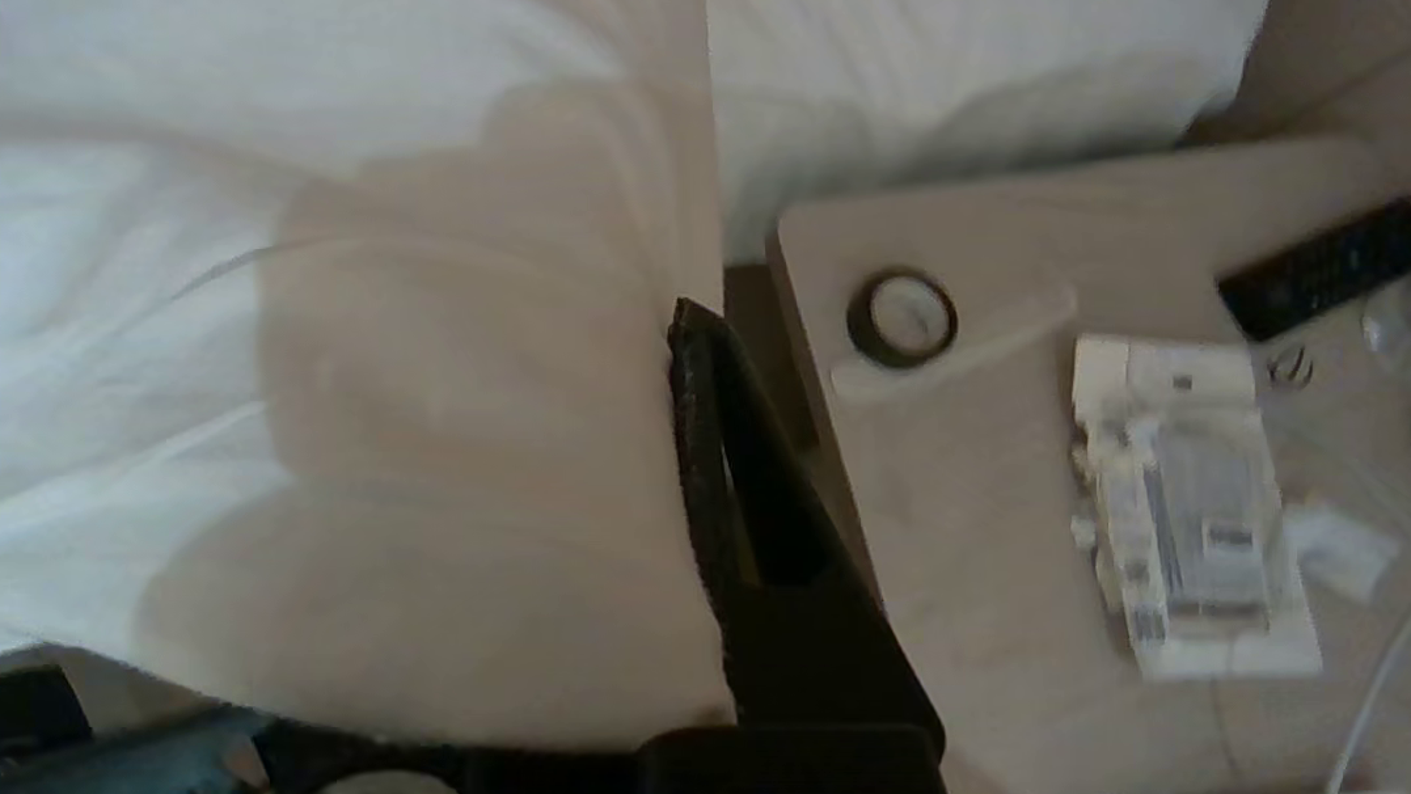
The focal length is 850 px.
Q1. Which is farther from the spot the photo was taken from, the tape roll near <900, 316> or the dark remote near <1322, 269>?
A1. The dark remote

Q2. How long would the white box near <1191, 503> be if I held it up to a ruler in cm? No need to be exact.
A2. ~19 cm

